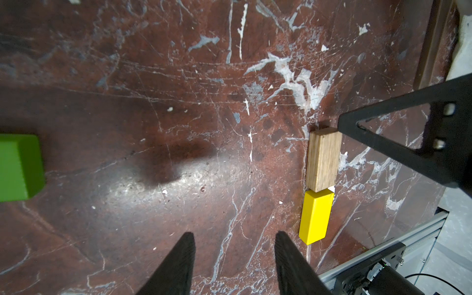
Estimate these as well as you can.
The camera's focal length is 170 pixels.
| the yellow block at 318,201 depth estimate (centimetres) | 18 |
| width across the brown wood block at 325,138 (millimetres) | 33 |
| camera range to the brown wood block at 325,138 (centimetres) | 16 |
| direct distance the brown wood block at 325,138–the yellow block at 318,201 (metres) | 0.07 |
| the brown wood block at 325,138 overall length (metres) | 0.06 |
